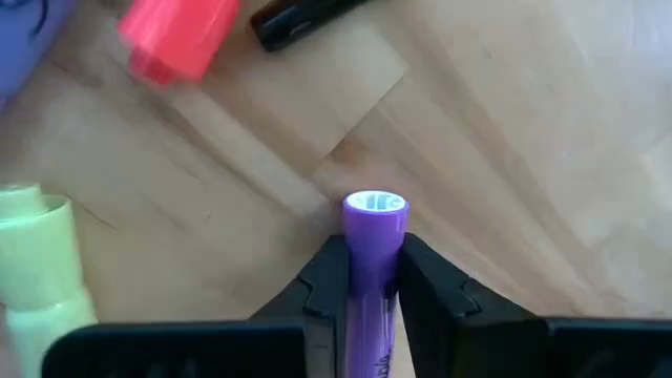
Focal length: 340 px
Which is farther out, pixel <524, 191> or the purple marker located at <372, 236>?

Pixel <524, 191>

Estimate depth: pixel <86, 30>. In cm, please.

~8.0 centimeters

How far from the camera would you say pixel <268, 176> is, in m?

~0.102 meters

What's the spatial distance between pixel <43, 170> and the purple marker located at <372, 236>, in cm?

~8.7 centimeters

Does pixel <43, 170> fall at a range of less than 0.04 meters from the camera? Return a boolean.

False

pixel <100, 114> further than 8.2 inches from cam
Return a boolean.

False

